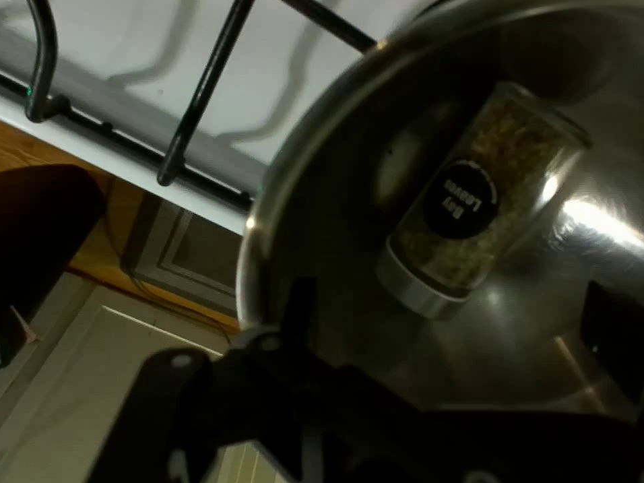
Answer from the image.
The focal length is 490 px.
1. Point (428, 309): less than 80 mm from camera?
No.
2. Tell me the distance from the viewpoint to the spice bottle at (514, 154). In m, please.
Around 0.178 m.
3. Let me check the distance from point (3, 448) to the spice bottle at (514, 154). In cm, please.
Around 153.1 cm.
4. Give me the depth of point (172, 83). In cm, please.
Around 26.5 cm.
